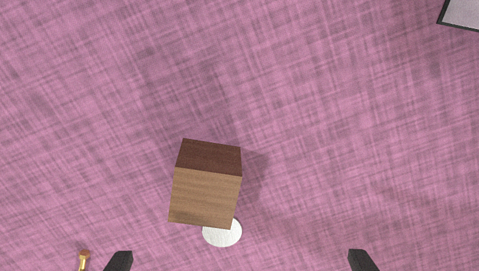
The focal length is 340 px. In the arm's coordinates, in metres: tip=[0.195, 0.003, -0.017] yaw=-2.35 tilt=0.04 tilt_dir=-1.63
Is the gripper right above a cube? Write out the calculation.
Cube: at (205, 184)
Going straight down, the gripper lands at: (236, 169)
Error right in the picture ≈ -0.015 m
Error up in the picture ≈ 0.010 m, ignoring height (the point only appears below the landing spot because of the viewpoint)
Picture right, in the arm's axes = (cos(yaw), sin(yaw)) = (cos(-2.35), sin(-2.35)) = (-0.703, -0.711)
Picture up, in the arm's axes = (-sin(yaw), cos(yaw)) = (0.711, -0.703)
Move = error right · picture right + error up · picture up = -0.015 · (-0.703, -0.711) + 0.010 · (0.711, -0.703) = (0.018, 0.004) m
Target = tip + move = (0.195, 0.003) + (0.018, 0.004) = (0.213, 0.007) m
Length of the move = √(0.018² + 0.004²) = 0.018 m
Lined up (within 0.02 m)? 0.018 < 0.02, so yes
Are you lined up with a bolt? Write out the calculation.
Bolt: at (83, 259)
Going straight down, the gripper lands at: (236, 169)
Error right in the picture ≈ -0.099 m
Error up in the picture ≈ -0.062 m
Picture right, in the arm's axes = (cos(yaw), sin(yaw)) = (cos(-2.35), sin(-2.35)) = (-0.703, -0.711)
Picture up, in the arm's axes = (-sin(yaw), cos(yaw)) = (0.711, -0.703)
Move = error right · picture right + error up · picture up = -0.099 · (-0.703, -0.711) + (-0.062) · (0.711, -0.703) = (0.026, 0.114) m
Target = tip + move = (0.195, 0.003) + (0.026, 0.114) = (0.221, 0.117) m
Length of the move = √(0.026² + 0.114²) = 0.117 m
Lined up (within 0.02 m)? 0.117 ≥ 0.02, so no
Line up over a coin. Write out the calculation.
Coin: at (223, 235)
Going straight down, the gripper lands at: (236, 169)
Error right in the picture ≈ -0.009 m
Error up in the picture ≈ -0.048 m
Picture right, in the arm's axes = (cos(yaw), sin(yaw)) = (cos(-2.35), sin(-2.35)) = (-0.703, -0.711)
Picture up, in the arm's axes = (-sin(yaw), cos(yaw)) = (0.711, -0.703)
Move = error right · picture right + error up · picture up = -0.009 · (-0.703, -0.711) + (-0.048) · (0.711, -0.703) = (-0.028, 0.040) m
Target = tip + move = (0.195, 0.003) + (-0.028, 0.040) = (0.167, 0.043) m
Length of the move = √((-0.028)² + 0.040²) = 0.049 m
Lined up already (within 0.02 m)? 0.049 ≥ 0.02, so no
